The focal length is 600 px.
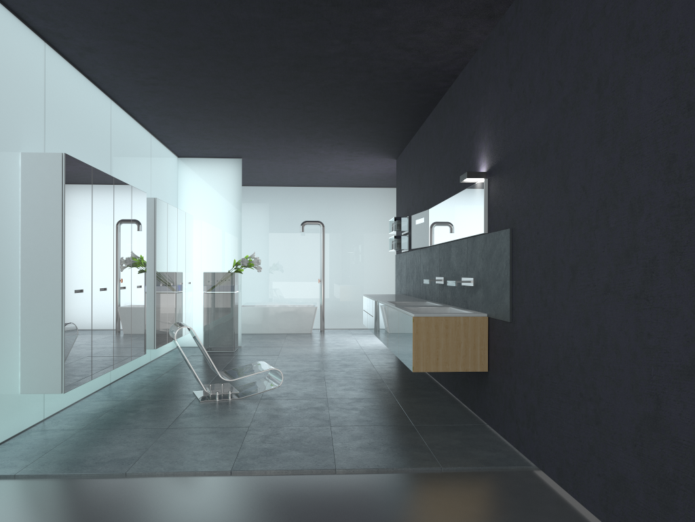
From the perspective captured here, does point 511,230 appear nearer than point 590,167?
No

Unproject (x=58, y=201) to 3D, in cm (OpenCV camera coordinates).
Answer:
(-266, -67, 554)

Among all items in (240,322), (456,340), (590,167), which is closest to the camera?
(590,167)

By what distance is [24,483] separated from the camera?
4253 millimetres

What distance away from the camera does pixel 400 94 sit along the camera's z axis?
7.77 meters

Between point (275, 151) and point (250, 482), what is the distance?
8.15 meters

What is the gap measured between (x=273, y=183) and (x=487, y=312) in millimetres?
10626

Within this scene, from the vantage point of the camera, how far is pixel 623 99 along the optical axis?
10.9 feet

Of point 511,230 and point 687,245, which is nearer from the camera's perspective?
point 687,245

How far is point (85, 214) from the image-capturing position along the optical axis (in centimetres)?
605

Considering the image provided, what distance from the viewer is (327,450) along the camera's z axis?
501 cm

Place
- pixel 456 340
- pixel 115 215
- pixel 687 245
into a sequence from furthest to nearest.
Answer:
pixel 115 215, pixel 456 340, pixel 687 245

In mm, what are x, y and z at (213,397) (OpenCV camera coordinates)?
(-1573, 1443, 7063)

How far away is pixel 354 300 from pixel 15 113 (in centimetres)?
1128

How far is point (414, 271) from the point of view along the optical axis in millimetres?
9947

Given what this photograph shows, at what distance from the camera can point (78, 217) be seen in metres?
5.86

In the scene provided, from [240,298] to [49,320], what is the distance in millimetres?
6549

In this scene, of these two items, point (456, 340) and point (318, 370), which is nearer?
point (456, 340)

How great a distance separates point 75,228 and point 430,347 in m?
3.60

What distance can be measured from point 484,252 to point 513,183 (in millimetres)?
953

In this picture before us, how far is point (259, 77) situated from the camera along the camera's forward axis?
714cm

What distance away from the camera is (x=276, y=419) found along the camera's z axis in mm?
6079

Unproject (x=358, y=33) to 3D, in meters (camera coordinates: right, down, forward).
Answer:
(0.10, -2.32, 5.82)
